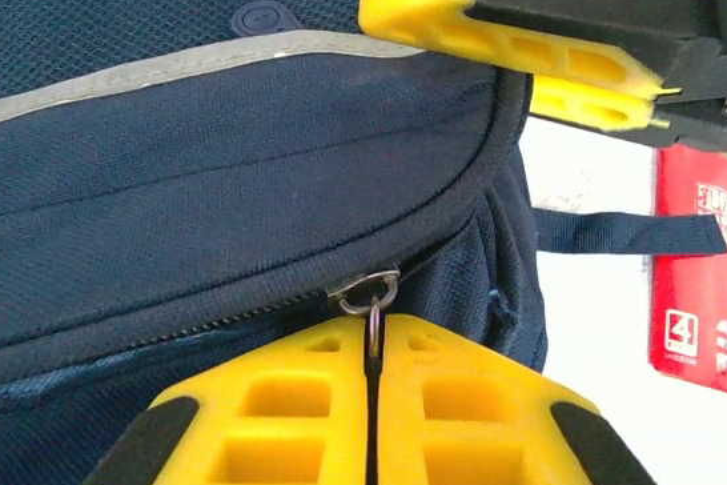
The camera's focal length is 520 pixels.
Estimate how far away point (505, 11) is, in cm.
8.0
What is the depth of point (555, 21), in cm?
7.8
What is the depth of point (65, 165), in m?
0.10
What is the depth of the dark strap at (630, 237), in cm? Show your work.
True size: about 2.2 cm
Opposite edges: (630, 254), (631, 215)
Size in pixels = sqrt((631 - 630)^2 + (254 - 215)^2) = 39 px
Distance = focal length * true size / size in pixels = 520 * 2.2 / 39 = 29.3 cm
